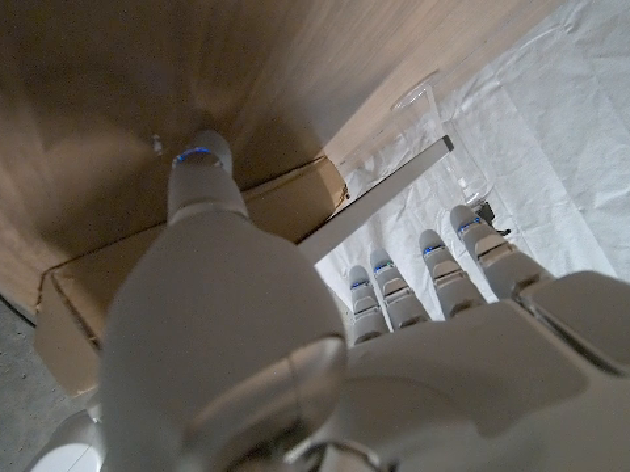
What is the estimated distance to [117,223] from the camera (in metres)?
0.17

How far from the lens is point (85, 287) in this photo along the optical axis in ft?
0.57

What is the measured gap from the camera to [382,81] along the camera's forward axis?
0.753 ft

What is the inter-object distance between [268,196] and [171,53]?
0.656 feet

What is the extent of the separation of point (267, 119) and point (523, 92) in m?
0.61

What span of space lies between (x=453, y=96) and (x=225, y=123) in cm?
65.0

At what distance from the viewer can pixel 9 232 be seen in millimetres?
115

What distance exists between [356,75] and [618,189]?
62.1 cm

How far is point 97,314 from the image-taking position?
0.561 ft

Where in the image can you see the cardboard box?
(117,278)

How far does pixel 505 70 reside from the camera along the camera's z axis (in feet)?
1.80

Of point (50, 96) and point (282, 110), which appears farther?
point (282, 110)

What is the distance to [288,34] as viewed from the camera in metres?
0.11

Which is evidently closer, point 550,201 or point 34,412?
point 550,201

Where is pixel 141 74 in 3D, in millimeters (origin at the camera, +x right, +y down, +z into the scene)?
(-46, -40, 85)

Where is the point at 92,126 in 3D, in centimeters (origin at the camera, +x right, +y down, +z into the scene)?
(-6.4, -2.9, 9.2)

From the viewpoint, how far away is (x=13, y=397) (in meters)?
0.70

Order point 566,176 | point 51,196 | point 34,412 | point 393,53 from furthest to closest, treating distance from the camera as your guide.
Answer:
point 34,412 → point 566,176 → point 393,53 → point 51,196
